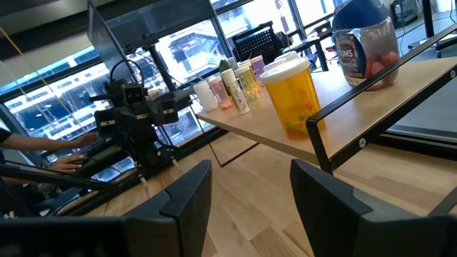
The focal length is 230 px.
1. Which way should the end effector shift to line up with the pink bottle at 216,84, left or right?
Left.
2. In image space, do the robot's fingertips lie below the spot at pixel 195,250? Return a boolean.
False.
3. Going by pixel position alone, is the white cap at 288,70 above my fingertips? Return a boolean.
True.
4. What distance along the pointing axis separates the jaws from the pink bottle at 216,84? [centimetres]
35.0 centimetres.
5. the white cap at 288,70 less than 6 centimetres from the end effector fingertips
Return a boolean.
False
